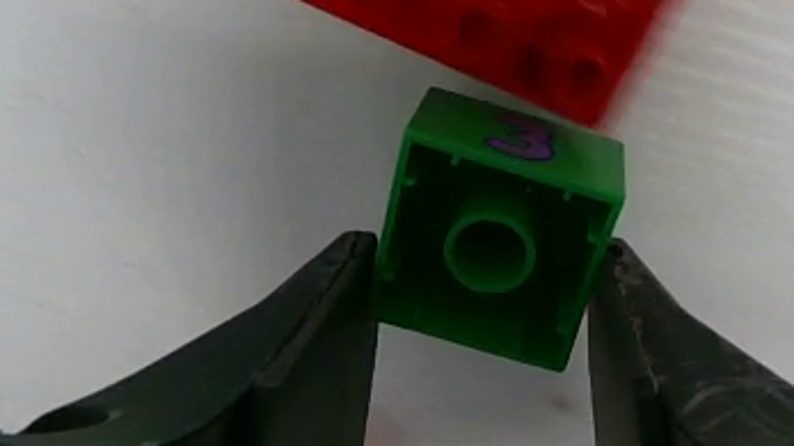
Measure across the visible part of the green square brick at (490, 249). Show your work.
Physical span ≈ 3.6 cm
Endpoints: (464, 343), (527, 118)
Span in the image = √((527 − 464)² + (343 − 118)²) = 234 px
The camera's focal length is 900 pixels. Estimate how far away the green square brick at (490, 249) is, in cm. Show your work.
Depth = focal length × physical span / span in the image = 900 × 3.6 / 234 = 13.8 cm
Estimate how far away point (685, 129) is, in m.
0.15
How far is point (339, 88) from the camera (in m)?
0.15
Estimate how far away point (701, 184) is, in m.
0.15
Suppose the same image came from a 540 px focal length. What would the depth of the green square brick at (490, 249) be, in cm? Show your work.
Depth = focal length × physical span / span in the image = 540 × 3.6 / 234 = 8.3 cm
